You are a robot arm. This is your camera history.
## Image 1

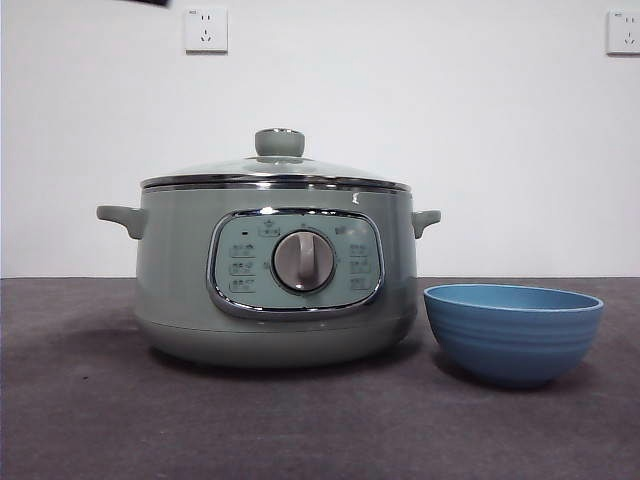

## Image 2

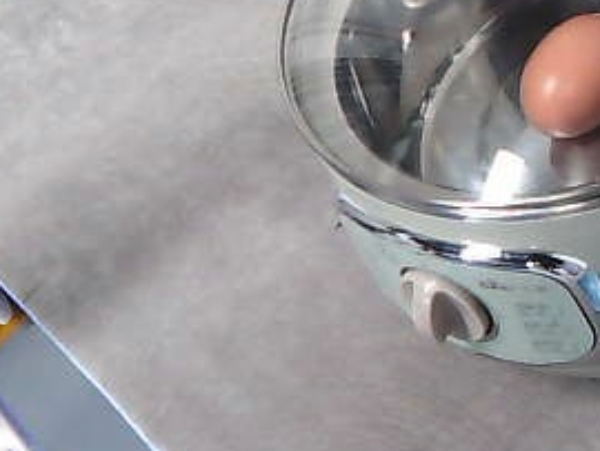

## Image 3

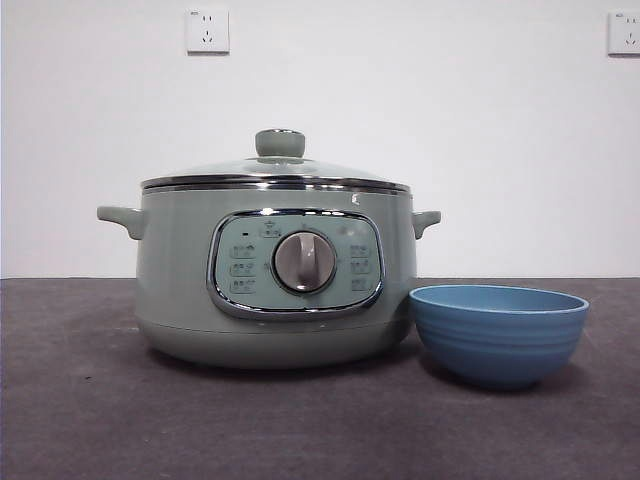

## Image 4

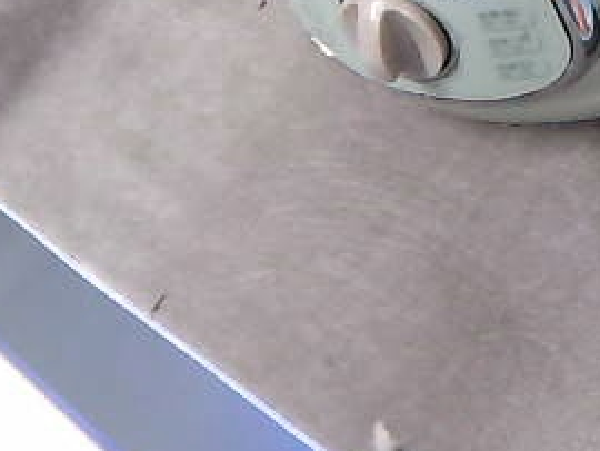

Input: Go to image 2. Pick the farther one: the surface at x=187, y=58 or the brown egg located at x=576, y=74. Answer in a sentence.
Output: The surface at x=187, y=58 lies farther out.
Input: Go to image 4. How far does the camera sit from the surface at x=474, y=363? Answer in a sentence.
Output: It's about 35.3 centimetres away.
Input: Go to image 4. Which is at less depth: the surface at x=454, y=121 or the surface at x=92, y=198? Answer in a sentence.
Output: The surface at x=454, y=121 sits closer.
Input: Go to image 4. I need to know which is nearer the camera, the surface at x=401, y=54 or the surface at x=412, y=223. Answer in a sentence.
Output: The surface at x=401, y=54 is the nearer one.
